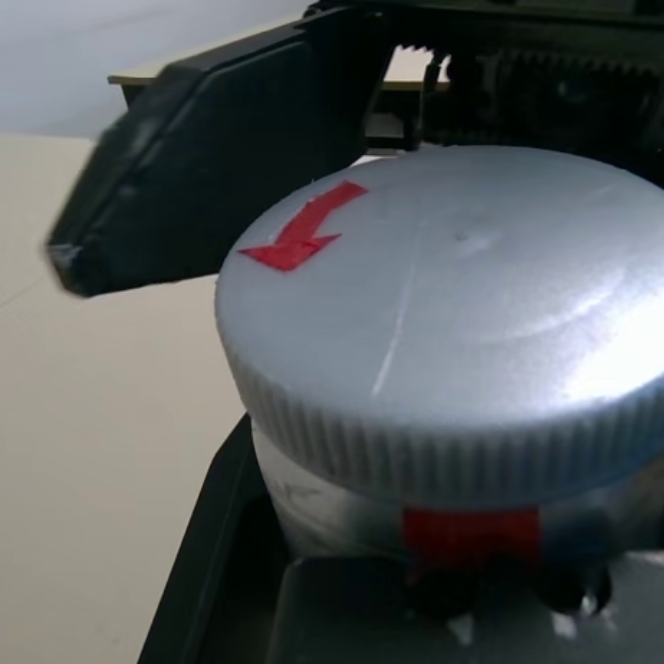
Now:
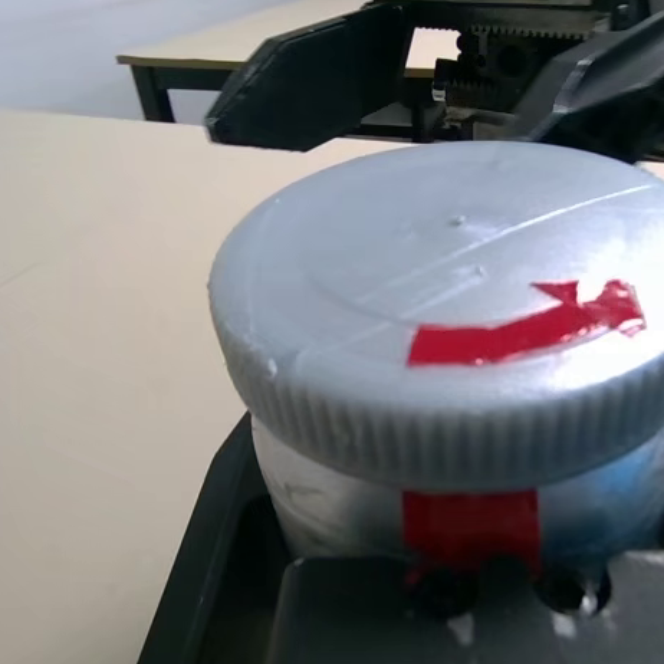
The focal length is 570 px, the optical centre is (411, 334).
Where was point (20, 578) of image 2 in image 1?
[13, 605]
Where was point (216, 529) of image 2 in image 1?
on the gripper
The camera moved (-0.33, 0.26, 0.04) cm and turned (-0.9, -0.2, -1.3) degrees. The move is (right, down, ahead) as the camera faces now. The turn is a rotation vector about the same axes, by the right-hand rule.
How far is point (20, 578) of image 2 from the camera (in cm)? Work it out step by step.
In image 1: (13, 605)
Lens distortion: small
Corrected for the turn = (13, 605) rotated by (0.9, 0.2, 1.3) degrees = (13, 585)
Shift in x = 13 − 20 = -7 px, too small to triangulate
Estimated depth ≈ 23.7 cm
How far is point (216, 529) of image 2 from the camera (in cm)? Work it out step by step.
In image 1: it moves with the camera, so can't triangulate
Estimated depth ≈ 7.7 cm
